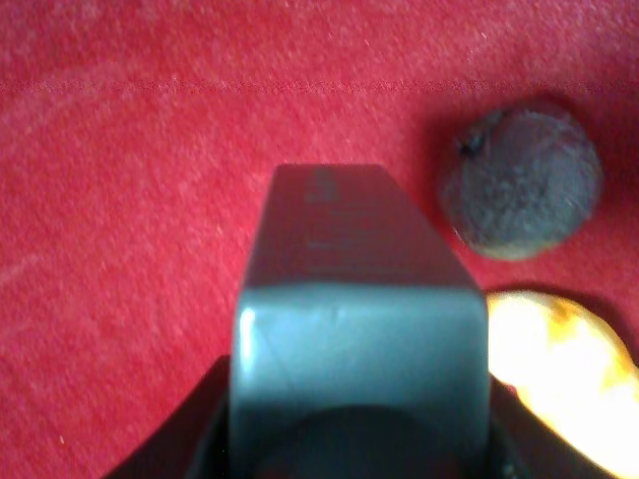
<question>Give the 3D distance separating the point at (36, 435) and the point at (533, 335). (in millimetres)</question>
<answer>262</answer>
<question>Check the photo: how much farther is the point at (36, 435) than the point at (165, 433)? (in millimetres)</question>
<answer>251</answer>
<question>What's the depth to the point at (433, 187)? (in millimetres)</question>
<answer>274</answer>
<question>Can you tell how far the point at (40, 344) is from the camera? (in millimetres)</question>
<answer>318</answer>
